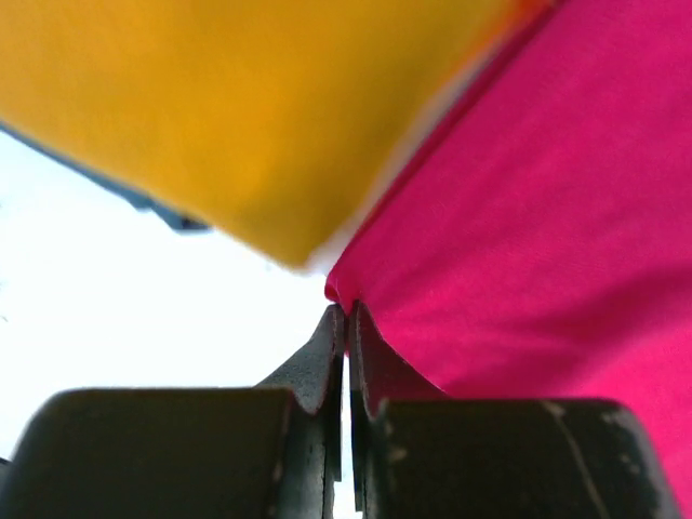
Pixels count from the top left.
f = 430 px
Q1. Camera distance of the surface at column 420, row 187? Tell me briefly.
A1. 151 millimeters, roughly.

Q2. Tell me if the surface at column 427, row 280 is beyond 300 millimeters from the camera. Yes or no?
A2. No

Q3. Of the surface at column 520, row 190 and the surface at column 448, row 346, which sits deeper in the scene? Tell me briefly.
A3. It would be the surface at column 448, row 346.

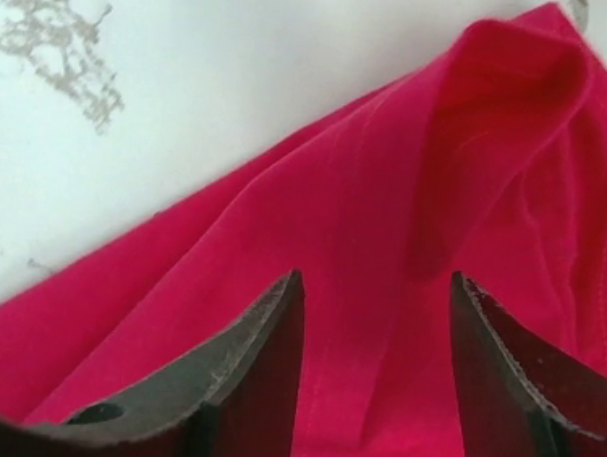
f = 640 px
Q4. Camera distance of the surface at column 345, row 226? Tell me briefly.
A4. 173 millimeters, roughly.

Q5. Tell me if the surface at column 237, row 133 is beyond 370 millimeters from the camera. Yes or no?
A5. No

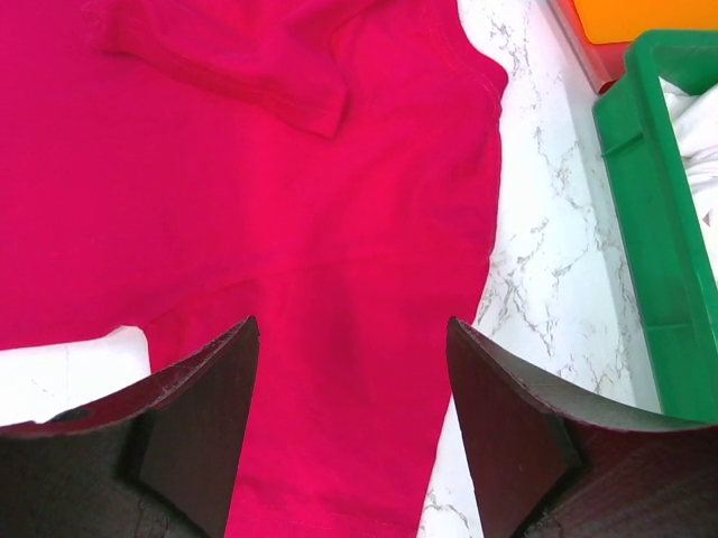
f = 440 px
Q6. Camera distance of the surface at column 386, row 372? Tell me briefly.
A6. 264 millimeters, roughly.

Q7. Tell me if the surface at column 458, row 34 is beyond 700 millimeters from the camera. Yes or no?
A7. No

